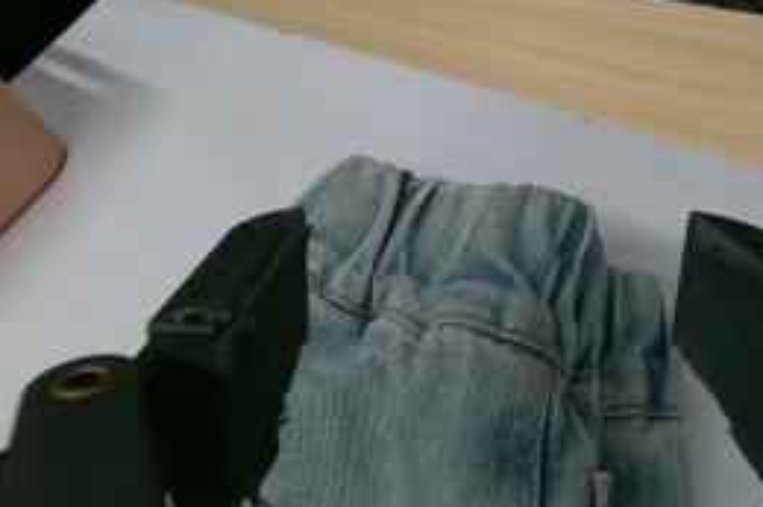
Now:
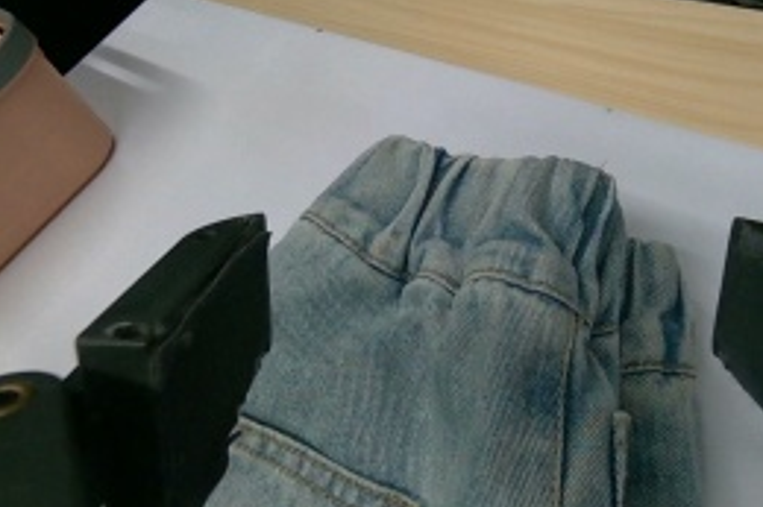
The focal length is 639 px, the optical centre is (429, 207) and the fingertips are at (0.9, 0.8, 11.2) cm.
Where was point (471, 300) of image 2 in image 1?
[437, 348]
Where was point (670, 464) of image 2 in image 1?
out of view
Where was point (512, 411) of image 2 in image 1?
[482, 479]
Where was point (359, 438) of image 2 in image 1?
[318, 496]
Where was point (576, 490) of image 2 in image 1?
out of view
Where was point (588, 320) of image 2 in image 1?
[565, 369]
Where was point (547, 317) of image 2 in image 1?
[520, 370]
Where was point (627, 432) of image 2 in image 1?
[609, 494]
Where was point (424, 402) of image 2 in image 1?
[389, 455]
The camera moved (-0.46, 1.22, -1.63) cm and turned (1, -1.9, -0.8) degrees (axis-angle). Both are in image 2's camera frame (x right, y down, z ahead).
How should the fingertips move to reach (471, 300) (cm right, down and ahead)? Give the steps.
Match in image 1: (437, 348)
Lens distortion: small
Without the rotation = (437, 348) rotated by (-1, 1.9, 0.8) degrees = (456, 360)
Shift in y = 360 - 300 = 60 px
Pixels from centre = 360 - 207 = 153 px
Depth = (focal length * move down - pixels from centre * move ahead) / shift = (639 * 1.22 - 153 * (-1.63)) / 60 = (779.58 - (-249.39)) / 60 = 1028.97 / 60 = 17.1 cm
Right of the camera = (x - centre x) * depth / focal length = (471 - 429) * 17.1 / 639 = 1.1 cm
Down from the camera = (y - centre y) * depth / focal length = (300 - 207) * 17.1 / 639 = 2.5 cm
From the fingertips = (right, down, depth) - fingertips = (1.1, 2.5, 17.1) - (0.9, 0.8, 11.2) = (0.2, 1.7, 5.9) cm
Between the fingers? no
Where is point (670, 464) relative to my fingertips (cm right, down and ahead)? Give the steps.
Match in image 1: out of view, so can't triangulate
Depth by eye ≈ 17.0 cm
Right of the camera = (x - centre x) * depth / focal length = (670 - 429) * 17.0 / 639 = 6.4 cm
Down from the camera = (y - centre y) * depth / focal length = (464 - 207) * 17.0 / 639 = 6.8 cm
From the fingertips = (right, down, depth) - fingertips = (6.4, 6.8, 17.0) - (0.9, 0.8, 11.2) = (5.5, 6.0, 5.8) cm
Between the fingers? no
